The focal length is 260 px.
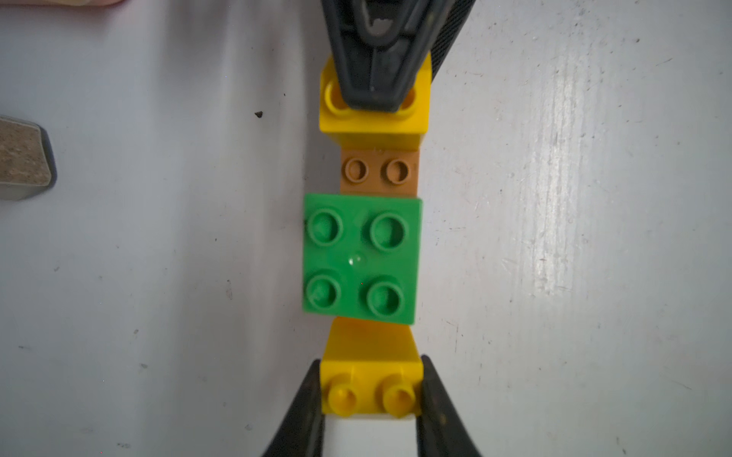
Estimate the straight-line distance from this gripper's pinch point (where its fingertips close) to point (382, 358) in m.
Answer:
0.021

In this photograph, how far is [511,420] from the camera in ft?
0.513

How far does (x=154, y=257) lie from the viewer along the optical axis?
191 mm

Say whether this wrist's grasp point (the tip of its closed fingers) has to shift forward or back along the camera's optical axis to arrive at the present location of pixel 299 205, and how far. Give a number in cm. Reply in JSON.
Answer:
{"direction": "forward", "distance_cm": 7.8}

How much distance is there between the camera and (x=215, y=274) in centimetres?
18.4

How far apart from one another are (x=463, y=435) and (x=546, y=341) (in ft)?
0.411

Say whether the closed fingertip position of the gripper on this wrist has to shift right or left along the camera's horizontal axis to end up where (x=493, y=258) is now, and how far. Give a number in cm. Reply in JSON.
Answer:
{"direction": "right", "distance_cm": 7.8}

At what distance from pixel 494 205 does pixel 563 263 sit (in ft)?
0.164

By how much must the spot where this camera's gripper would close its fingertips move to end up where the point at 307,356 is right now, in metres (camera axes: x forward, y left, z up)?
(0.080, 0.039, -0.034)

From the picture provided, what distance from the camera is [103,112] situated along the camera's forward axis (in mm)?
195

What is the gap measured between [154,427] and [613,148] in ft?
1.168

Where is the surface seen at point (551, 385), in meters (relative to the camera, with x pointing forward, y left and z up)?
(0.153, -0.111, -0.091)

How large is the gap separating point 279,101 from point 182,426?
0.233m

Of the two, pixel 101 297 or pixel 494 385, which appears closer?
pixel 494 385

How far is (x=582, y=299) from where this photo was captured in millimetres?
149

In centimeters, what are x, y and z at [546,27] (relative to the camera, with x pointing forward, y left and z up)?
(14.8, -10.5, 10.6)

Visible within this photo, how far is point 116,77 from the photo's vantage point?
19.3cm

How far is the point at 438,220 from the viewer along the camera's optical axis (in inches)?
6.31

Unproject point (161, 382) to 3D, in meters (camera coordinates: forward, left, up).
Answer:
(0.193, 0.153, -0.113)

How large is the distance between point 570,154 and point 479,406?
15.2 centimetres

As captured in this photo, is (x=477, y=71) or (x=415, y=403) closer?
(x=415, y=403)

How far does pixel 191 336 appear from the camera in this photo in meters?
0.188

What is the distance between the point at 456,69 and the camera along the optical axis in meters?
0.156

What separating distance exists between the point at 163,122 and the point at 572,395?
0.317 metres

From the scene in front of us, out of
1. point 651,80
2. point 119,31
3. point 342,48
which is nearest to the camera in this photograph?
point 342,48

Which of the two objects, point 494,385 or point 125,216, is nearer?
point 494,385

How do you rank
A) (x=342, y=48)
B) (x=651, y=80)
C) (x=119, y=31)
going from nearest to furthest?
(x=342, y=48)
(x=651, y=80)
(x=119, y=31)
